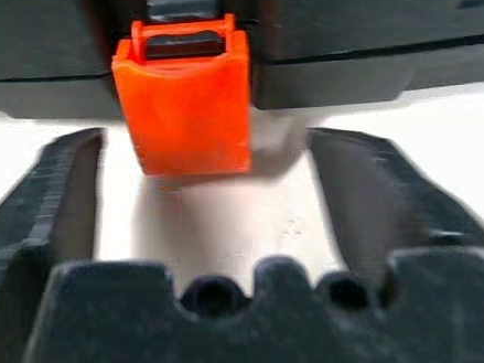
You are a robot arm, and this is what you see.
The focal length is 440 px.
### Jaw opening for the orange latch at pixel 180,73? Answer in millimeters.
27mm

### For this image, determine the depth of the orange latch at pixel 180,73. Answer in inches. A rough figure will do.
3in

